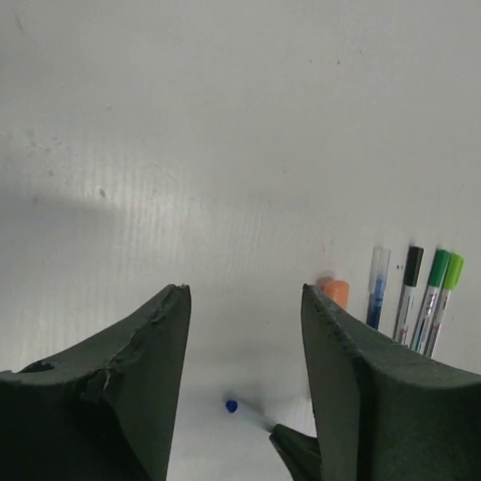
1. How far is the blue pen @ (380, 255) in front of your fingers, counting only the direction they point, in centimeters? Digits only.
15.0
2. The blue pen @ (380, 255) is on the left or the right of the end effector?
right
